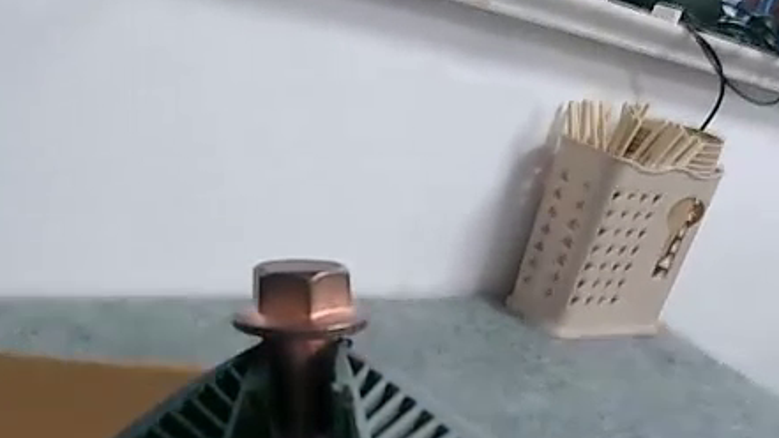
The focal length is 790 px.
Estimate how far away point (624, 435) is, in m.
0.521
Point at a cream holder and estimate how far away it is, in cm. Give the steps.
Pixel: (613, 242)
Edges: (585, 334), (637, 165)
Size in the image = sqrt((637 - 585)^2 + (334 - 165)^2) = 177 px
Physical size: about 14.7 cm
Depth = focal length * physical size / size in the image = 790 * 14.7 / 177 = 65.6 cm
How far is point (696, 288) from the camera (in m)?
0.834
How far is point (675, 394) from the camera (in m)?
0.605
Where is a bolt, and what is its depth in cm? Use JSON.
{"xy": [299, 324], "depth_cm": 12.3}
